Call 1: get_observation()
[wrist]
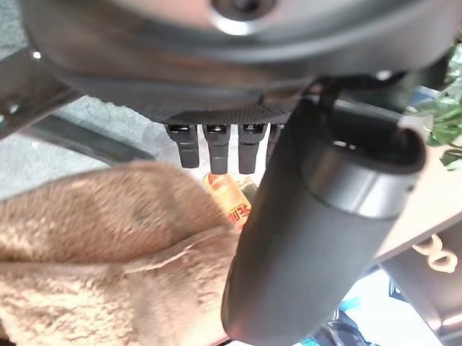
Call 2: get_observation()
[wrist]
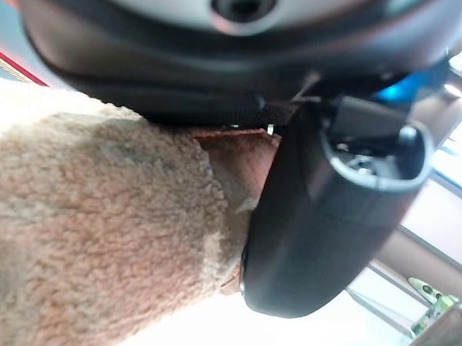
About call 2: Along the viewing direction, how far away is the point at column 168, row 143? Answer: 72 millimeters
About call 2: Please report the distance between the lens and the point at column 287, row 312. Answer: 80 millimeters
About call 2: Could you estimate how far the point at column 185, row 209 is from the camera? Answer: 73 millimeters
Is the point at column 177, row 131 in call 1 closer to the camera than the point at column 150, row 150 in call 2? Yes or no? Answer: No
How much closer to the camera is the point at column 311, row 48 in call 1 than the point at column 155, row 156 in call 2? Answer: 24 millimeters
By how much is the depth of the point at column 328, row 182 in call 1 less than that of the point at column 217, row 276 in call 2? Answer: 31 millimeters
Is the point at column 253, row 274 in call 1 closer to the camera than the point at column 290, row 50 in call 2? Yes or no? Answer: No
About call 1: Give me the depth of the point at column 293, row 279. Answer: 64 millimeters
